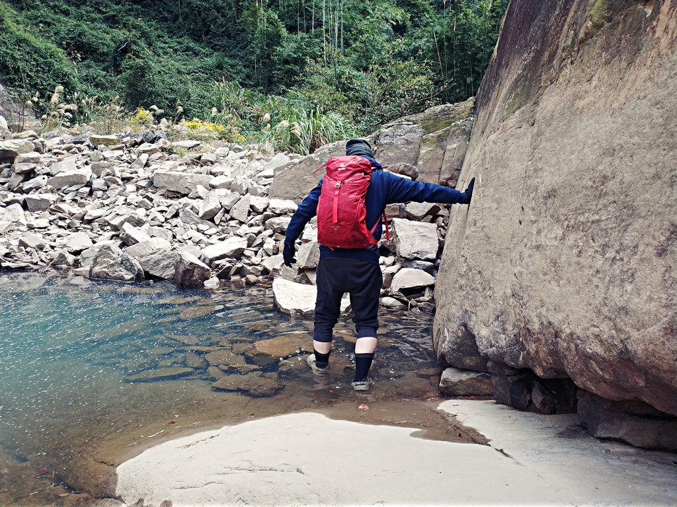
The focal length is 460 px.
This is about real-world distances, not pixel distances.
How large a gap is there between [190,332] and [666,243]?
12.6 ft

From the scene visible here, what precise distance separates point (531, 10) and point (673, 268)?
2.24 metres

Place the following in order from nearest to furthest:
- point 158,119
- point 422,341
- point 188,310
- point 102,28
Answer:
point 422,341, point 188,310, point 158,119, point 102,28

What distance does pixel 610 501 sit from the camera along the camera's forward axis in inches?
54.5

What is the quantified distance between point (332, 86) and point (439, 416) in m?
11.8

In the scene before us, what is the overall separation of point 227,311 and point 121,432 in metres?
2.39

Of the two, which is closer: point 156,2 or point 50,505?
point 50,505

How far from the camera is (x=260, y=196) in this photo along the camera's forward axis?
26.4 feet

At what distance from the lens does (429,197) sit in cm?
316

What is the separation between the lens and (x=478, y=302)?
2623 mm

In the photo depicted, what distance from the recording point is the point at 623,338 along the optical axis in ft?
5.00

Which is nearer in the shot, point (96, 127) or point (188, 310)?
point (188, 310)

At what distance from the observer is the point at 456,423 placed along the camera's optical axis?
7.79 ft

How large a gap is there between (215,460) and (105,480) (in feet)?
1.71

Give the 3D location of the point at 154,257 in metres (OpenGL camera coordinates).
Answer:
(-2.56, -0.06, -6.38)

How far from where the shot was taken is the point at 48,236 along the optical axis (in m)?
7.68

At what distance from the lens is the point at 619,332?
154 centimetres

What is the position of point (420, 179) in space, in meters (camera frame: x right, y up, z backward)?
(1.12, 1.01, -6.29)

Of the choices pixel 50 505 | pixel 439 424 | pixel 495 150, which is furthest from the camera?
pixel 495 150

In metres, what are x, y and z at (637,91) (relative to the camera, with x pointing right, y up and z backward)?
(1.06, 0.57, -1.62)

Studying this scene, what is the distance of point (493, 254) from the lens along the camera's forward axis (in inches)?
100.0

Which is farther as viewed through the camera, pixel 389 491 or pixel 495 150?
pixel 495 150

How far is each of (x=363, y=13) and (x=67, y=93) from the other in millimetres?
15080
